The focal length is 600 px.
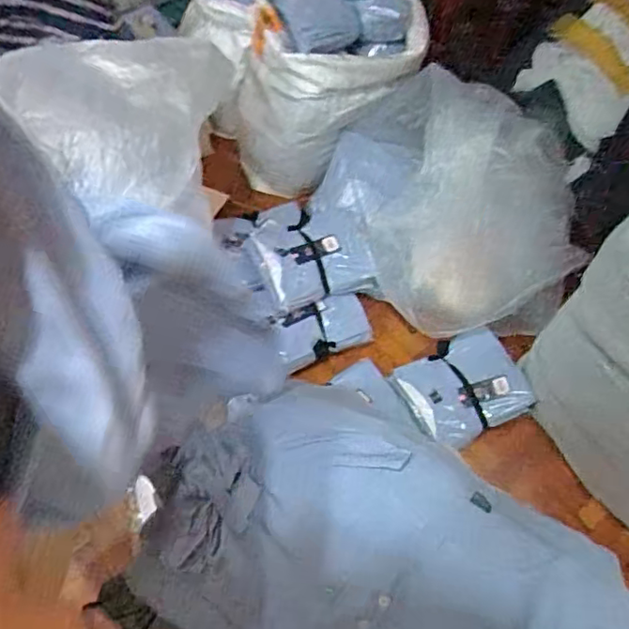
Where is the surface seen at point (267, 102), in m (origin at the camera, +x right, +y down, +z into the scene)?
(-0.112, -0.499, 1.415)

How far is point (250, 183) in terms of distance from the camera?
63.80 inches

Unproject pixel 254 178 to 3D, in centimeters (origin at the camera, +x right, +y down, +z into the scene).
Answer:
(-16.0, -36.5, 161.4)

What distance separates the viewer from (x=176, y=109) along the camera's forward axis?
108.1 centimetres

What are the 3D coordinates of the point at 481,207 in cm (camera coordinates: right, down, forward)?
(36.4, -23.3, 131.1)

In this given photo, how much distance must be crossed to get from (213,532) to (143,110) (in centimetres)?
77.3

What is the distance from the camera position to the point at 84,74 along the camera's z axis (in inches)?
41.98

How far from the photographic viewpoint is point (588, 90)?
61.83 inches

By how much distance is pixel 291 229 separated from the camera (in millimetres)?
1425

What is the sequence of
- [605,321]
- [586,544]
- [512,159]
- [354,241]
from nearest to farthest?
[586,544] → [605,321] → [512,159] → [354,241]

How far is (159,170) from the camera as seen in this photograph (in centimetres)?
106.3

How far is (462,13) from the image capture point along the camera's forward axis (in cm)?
173.0

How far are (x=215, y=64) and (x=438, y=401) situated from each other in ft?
2.671

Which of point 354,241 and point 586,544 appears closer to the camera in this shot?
point 586,544

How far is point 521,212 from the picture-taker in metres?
1.284

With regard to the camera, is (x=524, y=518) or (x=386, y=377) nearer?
(x=524, y=518)

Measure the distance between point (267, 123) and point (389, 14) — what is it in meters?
0.373

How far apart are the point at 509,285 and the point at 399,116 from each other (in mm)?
467

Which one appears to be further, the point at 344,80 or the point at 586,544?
the point at 344,80

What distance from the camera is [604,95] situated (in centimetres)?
156.3

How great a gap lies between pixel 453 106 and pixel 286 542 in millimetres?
1036

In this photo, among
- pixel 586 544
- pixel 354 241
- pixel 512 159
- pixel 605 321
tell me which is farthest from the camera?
pixel 354 241

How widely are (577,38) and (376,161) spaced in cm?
66.3
